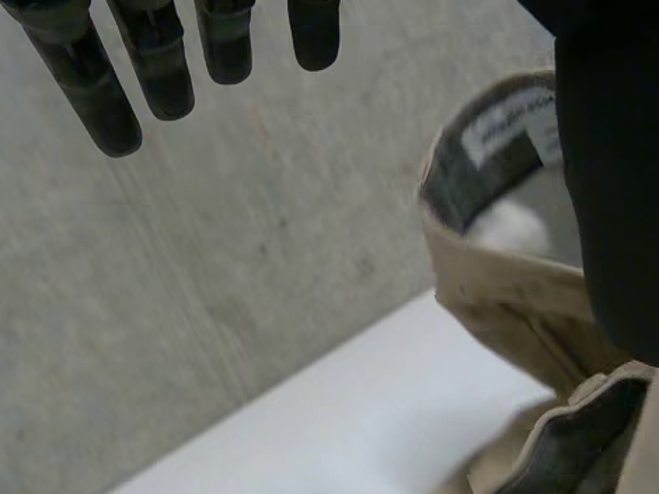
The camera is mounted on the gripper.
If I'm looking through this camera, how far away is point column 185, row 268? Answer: In this image, the depth of point column 185, row 268 is roughly 605 mm.
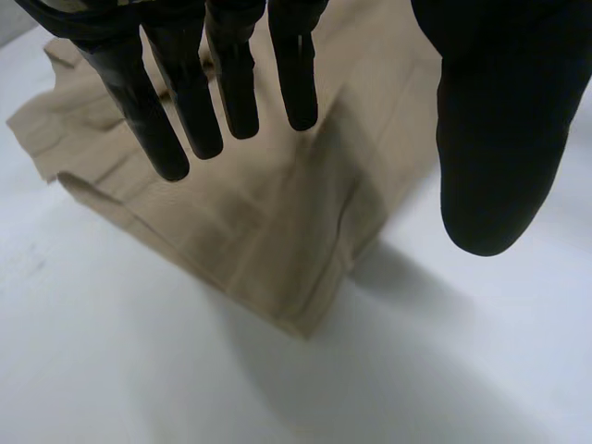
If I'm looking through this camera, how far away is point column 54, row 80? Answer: In this image, the depth of point column 54, row 80 is roughly 516 mm.
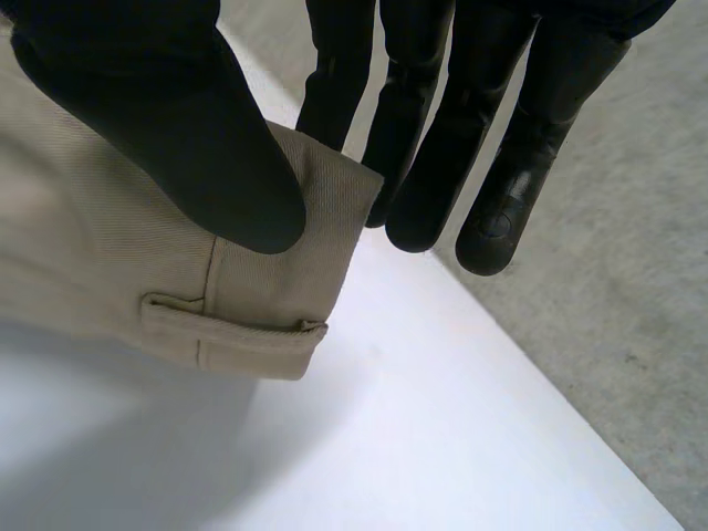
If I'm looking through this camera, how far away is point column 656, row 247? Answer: In this image, the depth of point column 656, row 247 is roughly 565 mm.
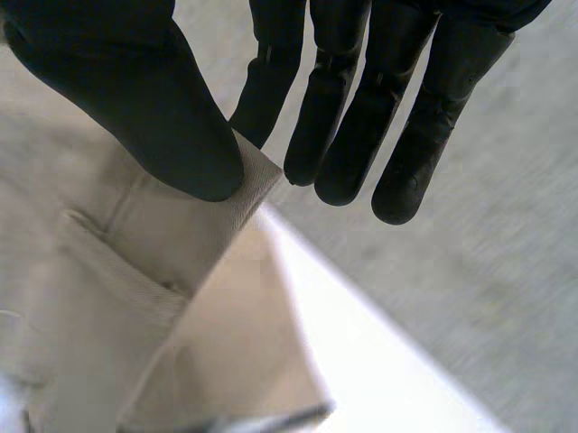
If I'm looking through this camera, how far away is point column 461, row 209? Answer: In this image, the depth of point column 461, row 209 is roughly 579 mm.
